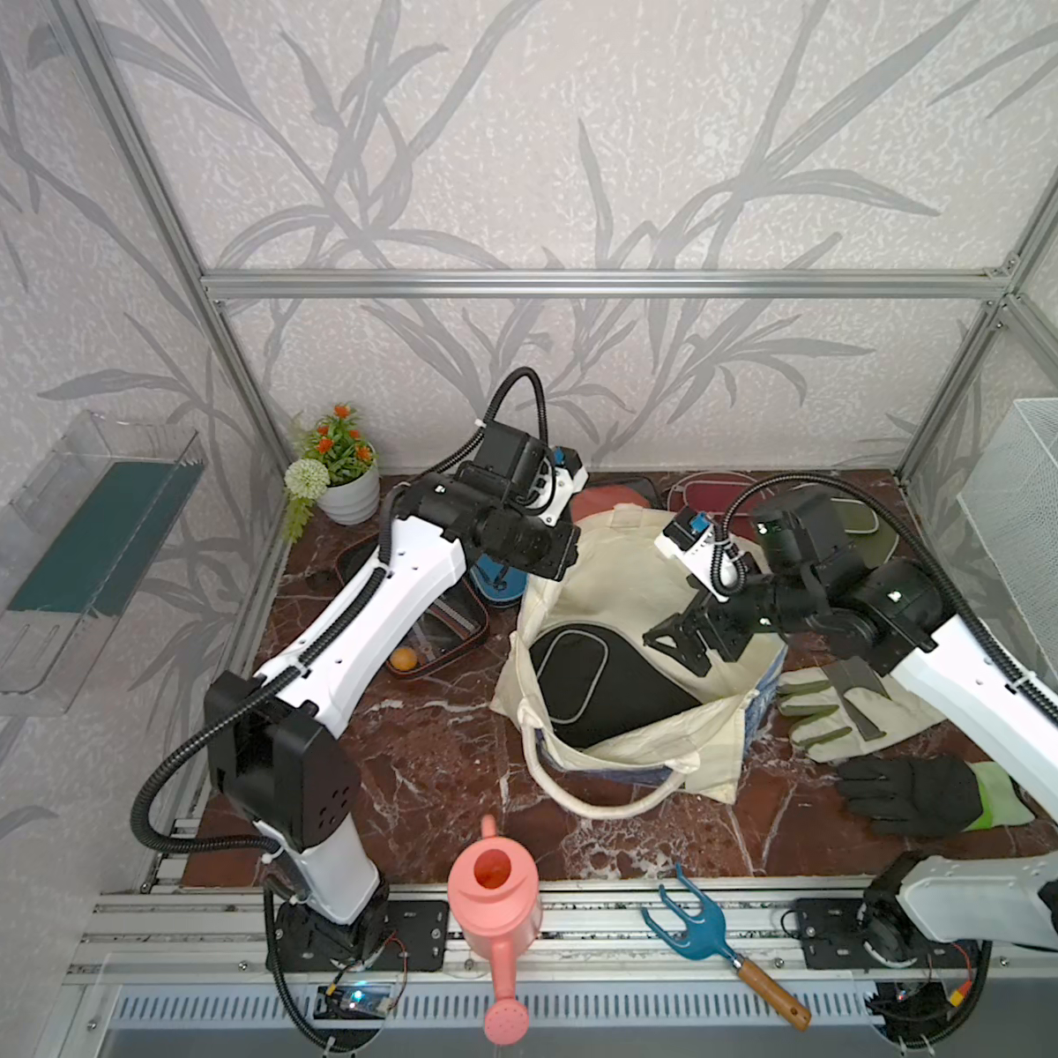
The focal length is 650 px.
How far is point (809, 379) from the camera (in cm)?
113.0
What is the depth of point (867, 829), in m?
0.824
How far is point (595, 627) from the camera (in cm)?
97.3
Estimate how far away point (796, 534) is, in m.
0.541
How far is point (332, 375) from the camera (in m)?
1.102
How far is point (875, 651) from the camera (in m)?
0.492
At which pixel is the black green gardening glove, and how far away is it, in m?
(904, 796), 0.839 m
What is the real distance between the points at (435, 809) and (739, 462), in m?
0.815
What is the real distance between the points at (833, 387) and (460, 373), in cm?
65.1
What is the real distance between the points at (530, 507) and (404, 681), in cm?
41.4
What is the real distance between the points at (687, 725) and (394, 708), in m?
0.452
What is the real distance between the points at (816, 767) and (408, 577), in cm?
65.2
